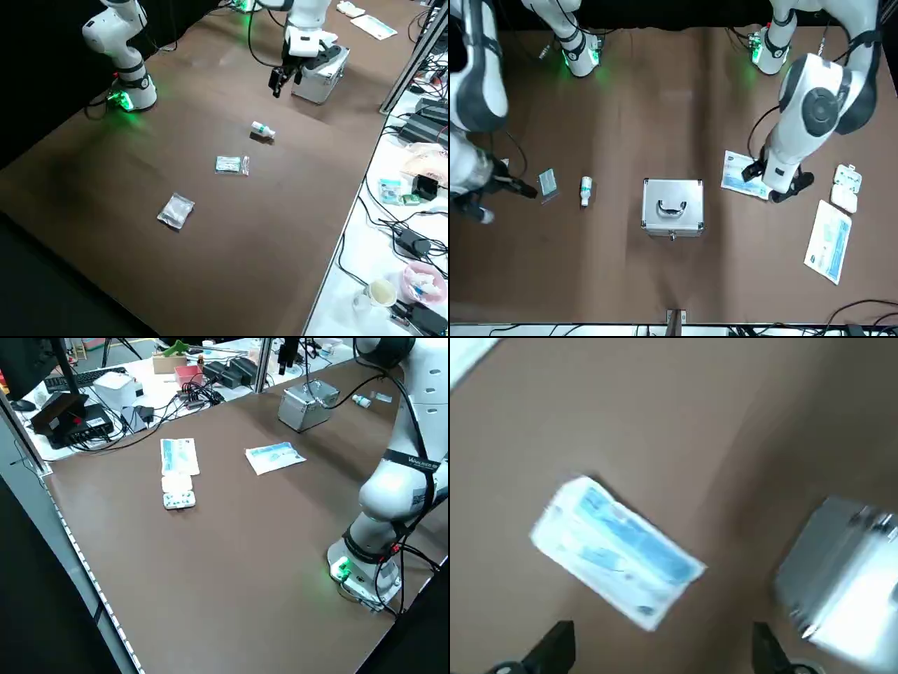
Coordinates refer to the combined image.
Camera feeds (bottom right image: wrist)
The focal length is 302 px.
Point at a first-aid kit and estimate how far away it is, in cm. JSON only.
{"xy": [854, 586], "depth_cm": 31.1}
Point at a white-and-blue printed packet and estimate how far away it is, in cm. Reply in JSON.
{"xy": [618, 551], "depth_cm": 46.4}
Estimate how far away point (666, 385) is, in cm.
42.1
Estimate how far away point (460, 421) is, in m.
0.447
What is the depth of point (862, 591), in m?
0.312
